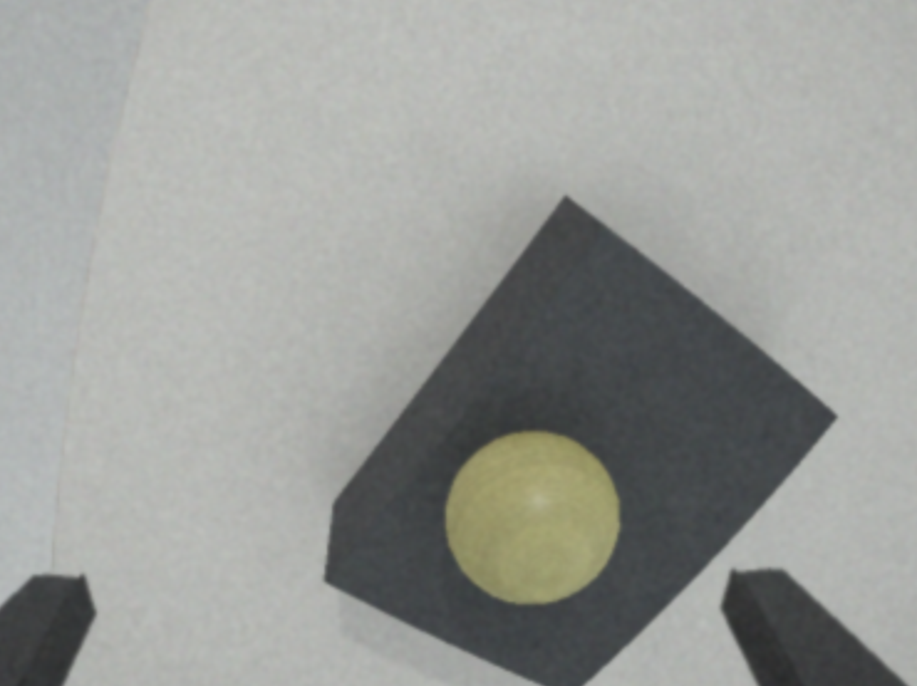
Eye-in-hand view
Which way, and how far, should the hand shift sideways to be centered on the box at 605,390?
Right by 5.2 cm
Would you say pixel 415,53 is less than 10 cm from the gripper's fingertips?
Nope
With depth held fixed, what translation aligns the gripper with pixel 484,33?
Right by 2.3 cm, then up by 7.2 cm
